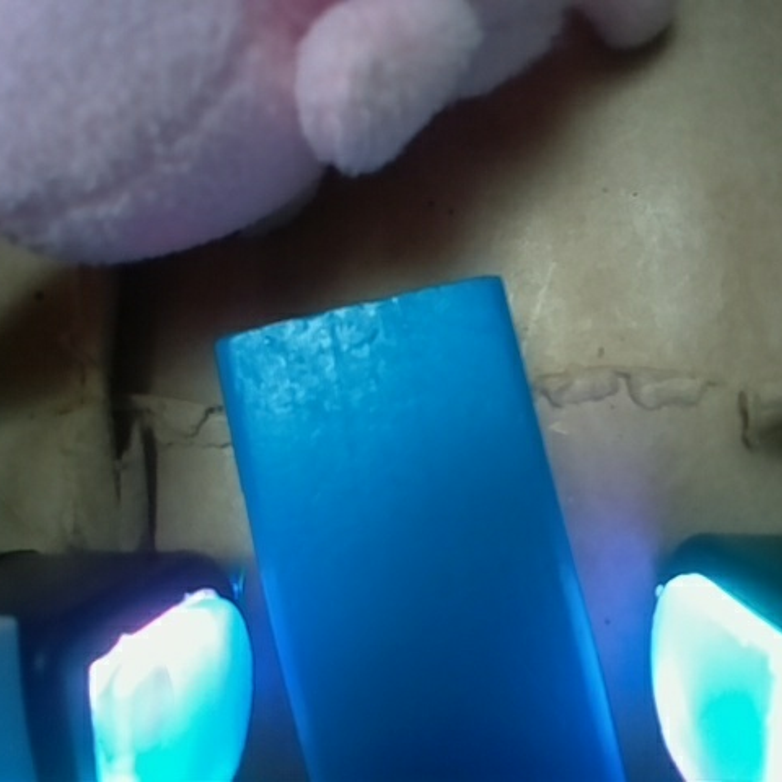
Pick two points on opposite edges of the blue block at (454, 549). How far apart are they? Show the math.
Actual size ≈ 2.8 cm
Endpoints: (266, 593), (563, 524)
Apparent size = √((563 - 266)² + (593 - 524)²) = 305 px
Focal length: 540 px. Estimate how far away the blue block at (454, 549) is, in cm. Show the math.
Depth = focal length × actual size / apparent size = 540 × 2.8 / 305 = 5.0 cm
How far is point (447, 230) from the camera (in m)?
0.068
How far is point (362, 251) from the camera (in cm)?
6.8
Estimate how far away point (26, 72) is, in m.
0.034
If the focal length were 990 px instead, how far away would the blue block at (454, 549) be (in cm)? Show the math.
Depth = focal length × actual size / apparent size = 990 × 2.8 / 305 = 9.1 cm
